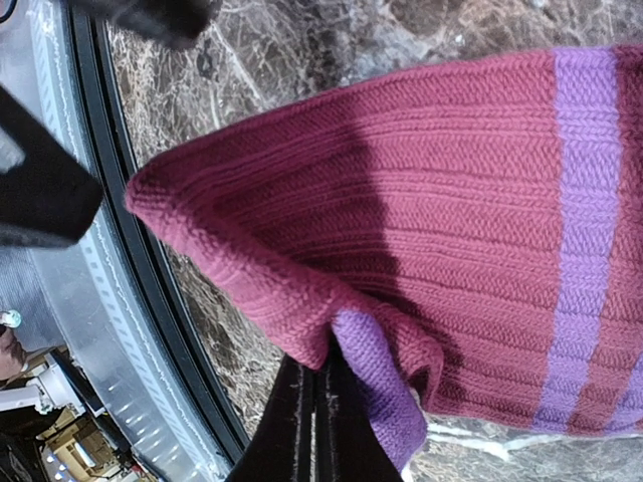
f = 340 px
[request] Measure the surface at 158,323 to the surface at 292,321, straight line.
[reply] 15.1 centimetres.
[request] Judge whether the surface at 237,446 lies more than 10 centimetres away from the camera.
[reply] Yes.
[request] I want the one farther from the camera, the surface at 92,293 or the surface at 534,448.
[reply] The surface at 92,293.
[request] closer to camera: the surface at 234,212 or the surface at 115,192?
[reply] The surface at 234,212.
[request] Give me the depth of the surface at 292,321.
[reply] 6.6 centimetres.
